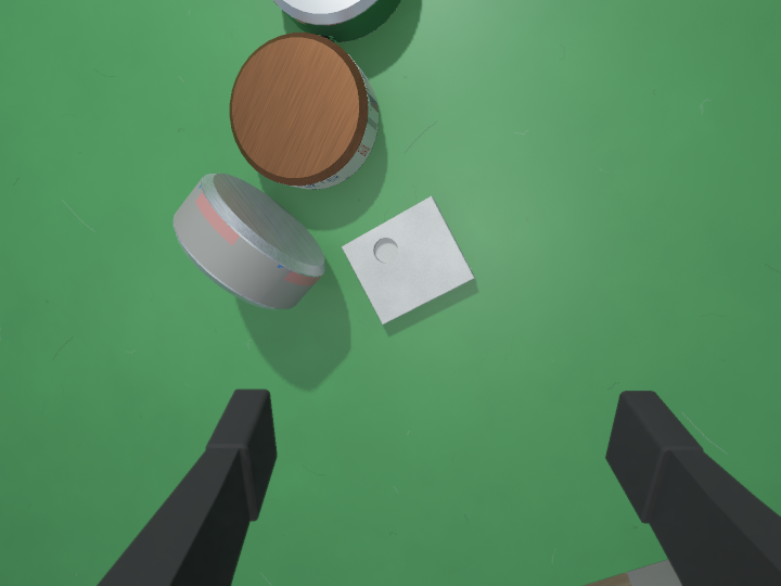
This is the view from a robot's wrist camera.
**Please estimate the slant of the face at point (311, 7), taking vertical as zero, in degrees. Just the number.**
89

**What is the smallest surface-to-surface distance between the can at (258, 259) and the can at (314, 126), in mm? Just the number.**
11

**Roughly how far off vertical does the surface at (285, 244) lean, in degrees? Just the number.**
0

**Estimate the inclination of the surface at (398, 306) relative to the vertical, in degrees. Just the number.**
90

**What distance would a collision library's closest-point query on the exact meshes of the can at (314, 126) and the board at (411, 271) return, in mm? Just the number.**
36

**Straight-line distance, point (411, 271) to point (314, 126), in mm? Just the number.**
102

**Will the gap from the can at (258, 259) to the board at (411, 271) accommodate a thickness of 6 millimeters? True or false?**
True.

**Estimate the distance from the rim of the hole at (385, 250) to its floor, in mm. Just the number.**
4

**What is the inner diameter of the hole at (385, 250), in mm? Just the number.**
16

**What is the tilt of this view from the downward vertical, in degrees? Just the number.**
14

